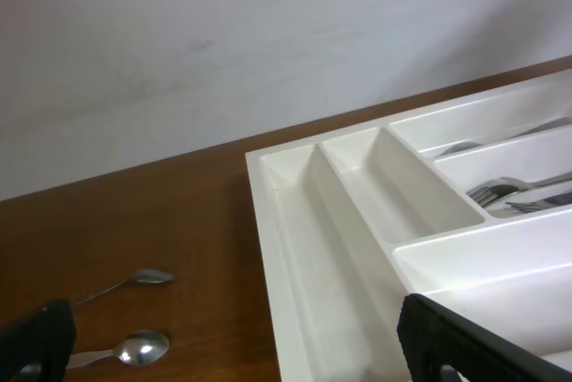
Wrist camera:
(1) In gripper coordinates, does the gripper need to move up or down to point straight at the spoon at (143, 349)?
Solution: Down
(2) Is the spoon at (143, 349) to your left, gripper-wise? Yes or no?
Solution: Yes
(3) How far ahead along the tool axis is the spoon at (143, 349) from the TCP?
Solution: Around 12.7 centimetres
